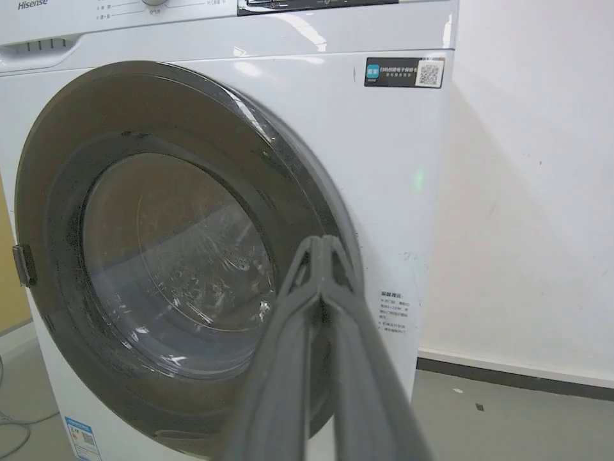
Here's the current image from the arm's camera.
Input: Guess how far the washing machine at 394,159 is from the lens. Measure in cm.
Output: Looks like 28.7 centimetres.
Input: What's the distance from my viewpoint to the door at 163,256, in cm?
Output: About 46.4 centimetres.
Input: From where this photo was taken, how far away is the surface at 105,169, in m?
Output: I'd say 0.392 metres.
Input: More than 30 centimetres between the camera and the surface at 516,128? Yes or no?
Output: Yes
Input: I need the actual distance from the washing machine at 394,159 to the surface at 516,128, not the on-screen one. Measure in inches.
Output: Straight line: 22.2 inches.
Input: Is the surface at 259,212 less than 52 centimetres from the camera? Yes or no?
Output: Yes
